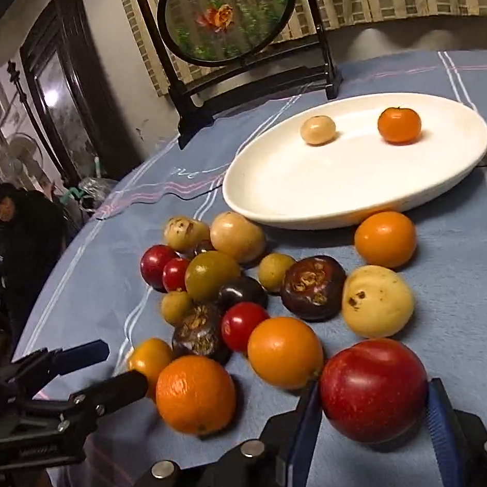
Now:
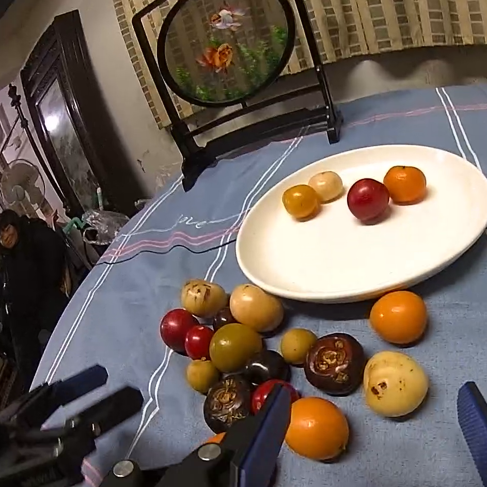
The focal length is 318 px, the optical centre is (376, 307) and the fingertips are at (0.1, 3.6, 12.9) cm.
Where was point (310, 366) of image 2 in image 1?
[286, 288]
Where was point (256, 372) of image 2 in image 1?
[230, 299]
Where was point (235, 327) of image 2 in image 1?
[212, 254]
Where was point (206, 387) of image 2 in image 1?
[178, 318]
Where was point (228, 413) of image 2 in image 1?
[196, 340]
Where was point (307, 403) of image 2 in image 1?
[276, 322]
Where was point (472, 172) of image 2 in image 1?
[470, 116]
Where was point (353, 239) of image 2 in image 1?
[343, 169]
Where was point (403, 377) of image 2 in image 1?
[385, 287]
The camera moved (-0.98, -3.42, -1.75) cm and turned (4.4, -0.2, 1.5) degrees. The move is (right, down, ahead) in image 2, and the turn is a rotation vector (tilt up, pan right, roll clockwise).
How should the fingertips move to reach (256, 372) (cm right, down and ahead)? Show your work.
Match in image 1: (230, 299)
Lens distortion: too large to triangulate
Estimated depth ~ 20.6 cm
Right of the camera ~ -8.3 cm
Down from the camera ~ 4.5 cm
From the fingertips = (right, down, depth) - fingertips = (-8.3, 4.5, 20.6) - (0.1, 3.6, 12.9) = (-8.4, 0.9, 7.7) cm
If I closed now, would that point be between the fingertips? no
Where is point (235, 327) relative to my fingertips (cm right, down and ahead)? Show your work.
Match in image 1: (212, 254)
Lens distortion: too large to triangulate
Estimated depth ~ 22.3 cm
Right of the camera ~ -10.7 cm
Down from the camera ~ 1.5 cm
From the fingertips = (right, down, depth) - fingertips = (-10.7, 1.5, 22.3) - (0.1, 3.6, 12.9) = (-10.8, -2.1, 9.4) cm
If I closed now, would that point be between the fingertips? no
